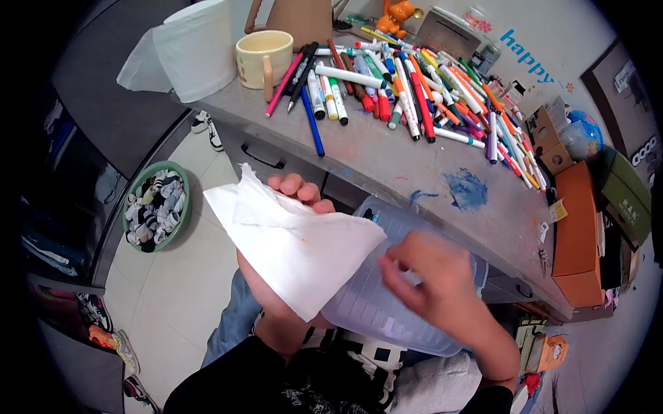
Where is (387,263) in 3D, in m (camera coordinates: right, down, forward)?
(0.041, 0.047, 0.198)

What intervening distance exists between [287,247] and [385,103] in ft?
0.871

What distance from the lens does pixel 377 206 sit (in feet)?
1.152

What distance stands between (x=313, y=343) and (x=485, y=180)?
0.495 metres

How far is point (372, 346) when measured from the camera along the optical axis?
42.6cm

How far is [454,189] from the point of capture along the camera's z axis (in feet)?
0.961

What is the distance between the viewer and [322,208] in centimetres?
18.0

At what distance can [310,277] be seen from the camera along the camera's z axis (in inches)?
7.30

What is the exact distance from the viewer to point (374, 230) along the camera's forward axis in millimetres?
210

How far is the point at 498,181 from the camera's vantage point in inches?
13.26

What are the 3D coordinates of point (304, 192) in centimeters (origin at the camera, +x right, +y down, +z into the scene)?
(-3.3, -1.8, 17.1)

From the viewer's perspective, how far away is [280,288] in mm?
171

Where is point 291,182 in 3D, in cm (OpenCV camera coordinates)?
(-4.4, -2.6, 17.2)

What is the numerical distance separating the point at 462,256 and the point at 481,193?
20.0 centimetres

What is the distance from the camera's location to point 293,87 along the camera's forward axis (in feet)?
0.899
